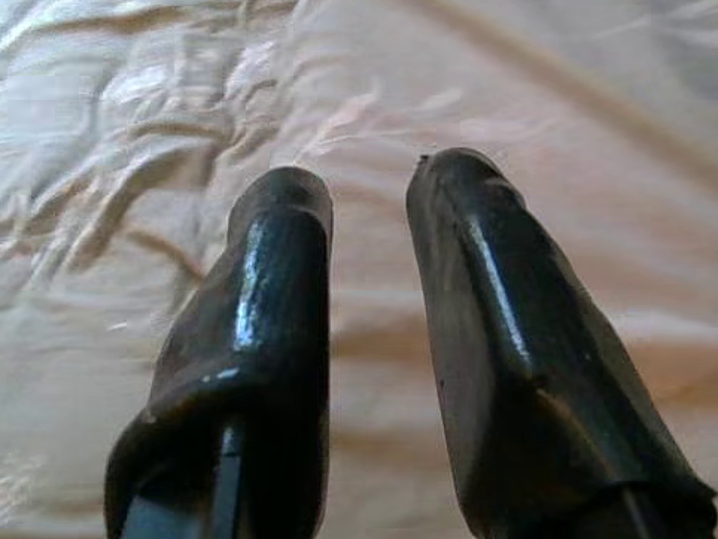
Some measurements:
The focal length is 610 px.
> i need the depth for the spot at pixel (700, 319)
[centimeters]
25.3 centimeters
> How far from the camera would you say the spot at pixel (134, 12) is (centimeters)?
72.4 centimeters
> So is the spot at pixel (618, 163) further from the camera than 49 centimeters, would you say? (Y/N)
N
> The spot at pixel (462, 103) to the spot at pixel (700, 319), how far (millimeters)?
187 millimeters
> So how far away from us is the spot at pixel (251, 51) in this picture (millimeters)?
644 millimeters
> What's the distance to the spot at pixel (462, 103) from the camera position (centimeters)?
36.6 centimeters
